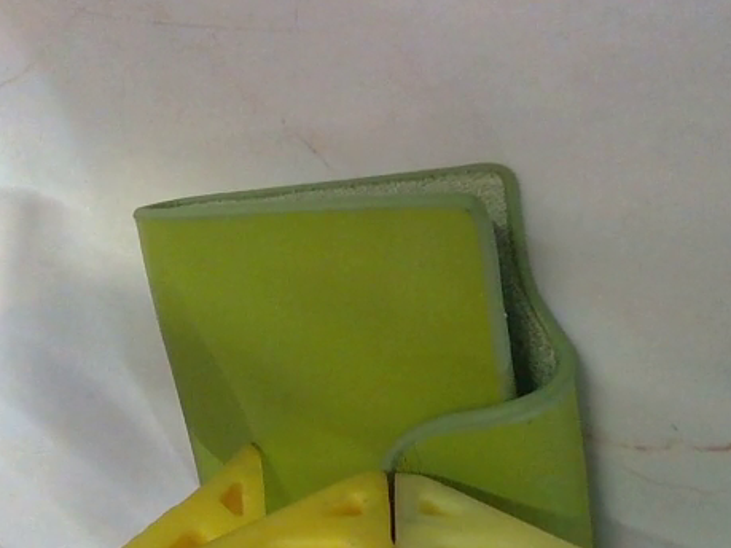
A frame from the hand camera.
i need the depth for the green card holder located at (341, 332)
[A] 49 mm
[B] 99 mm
B
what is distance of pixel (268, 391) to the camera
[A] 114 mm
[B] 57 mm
A
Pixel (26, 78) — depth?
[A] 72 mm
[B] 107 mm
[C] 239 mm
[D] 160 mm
D
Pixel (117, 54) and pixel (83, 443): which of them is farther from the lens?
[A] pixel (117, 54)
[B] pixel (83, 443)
B
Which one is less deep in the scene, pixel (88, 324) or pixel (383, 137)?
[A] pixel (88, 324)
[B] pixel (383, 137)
B
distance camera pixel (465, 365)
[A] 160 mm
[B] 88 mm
B
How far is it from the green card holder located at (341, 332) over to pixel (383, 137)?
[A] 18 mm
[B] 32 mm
B
